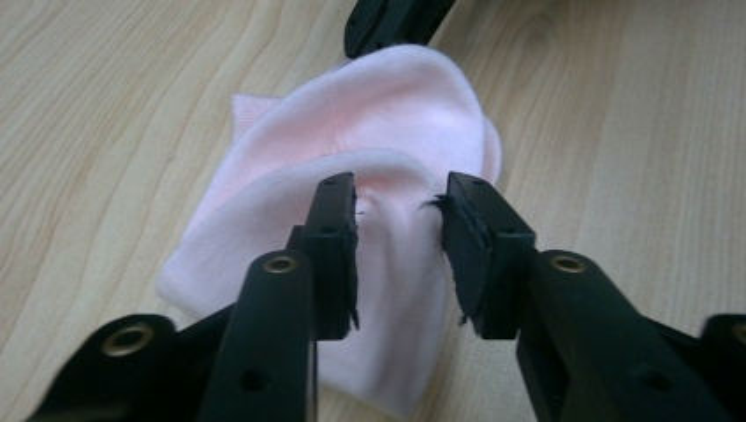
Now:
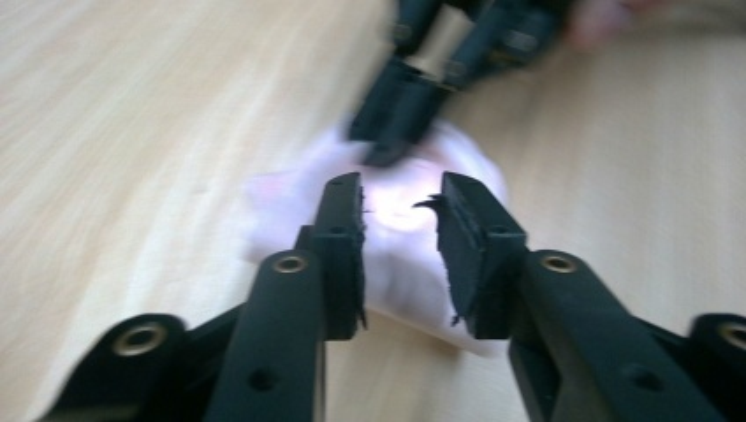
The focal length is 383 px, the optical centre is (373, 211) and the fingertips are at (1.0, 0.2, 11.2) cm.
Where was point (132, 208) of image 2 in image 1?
[95, 177]
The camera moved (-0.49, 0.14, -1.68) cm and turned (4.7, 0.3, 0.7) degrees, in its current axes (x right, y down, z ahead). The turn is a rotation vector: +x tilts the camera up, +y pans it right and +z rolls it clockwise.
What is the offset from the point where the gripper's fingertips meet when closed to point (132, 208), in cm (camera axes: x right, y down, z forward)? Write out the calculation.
In image 1: (95, 177)
Lens distortion: small
Without the rotation = (95, 177) rotated by (-4.7, -0.3, -0.7) degrees = (93, 212)
Parallax in x = 93 − 132 = -39 px
Pixels from centre = 93 − 373 = -280 px
Depth = (focal length × move right − pixels from centre × move ahead) / parallax = (383 × (-0.49) − (-280) × (-1.68)) / (-39) = (-187.67 − 470.4) / (-39) = -658.07 / (-39) = 16.9 cm
Right of the camera = (x − centre x) × depth / focal length = (132 − 373) × 16.9 / 383 = -10.6 cm
Down from the camera = (y − centre y) × depth / focal length = (208 − 211) × 16.9 / 383 = -0.1 cm
Offset = (right, down, depth) − fingertips = (-10.6, -0.1, 16.9) − (1.0, 0.2, 11.2) = (-11.6, -0.3, 5.7) cm
Between the fingers? no
